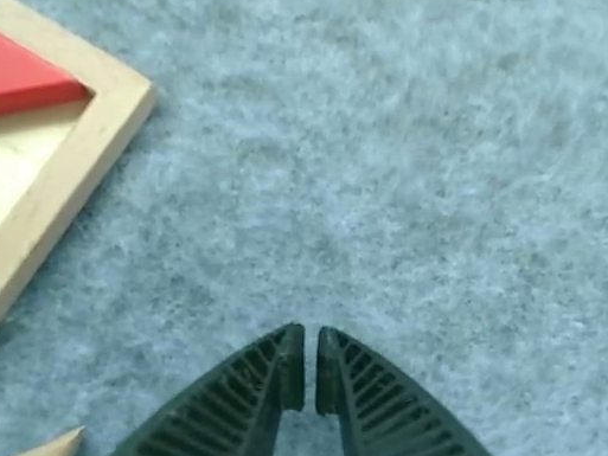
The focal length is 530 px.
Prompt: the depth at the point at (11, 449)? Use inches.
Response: 4.9 inches

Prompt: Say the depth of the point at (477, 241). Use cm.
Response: 13.8 centimeters

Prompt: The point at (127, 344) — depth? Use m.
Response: 0.129 meters

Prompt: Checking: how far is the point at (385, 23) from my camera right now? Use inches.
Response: 5.8 inches

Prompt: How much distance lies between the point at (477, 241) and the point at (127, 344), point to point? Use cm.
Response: 9.1 centimeters

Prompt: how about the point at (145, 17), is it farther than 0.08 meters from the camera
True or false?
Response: true

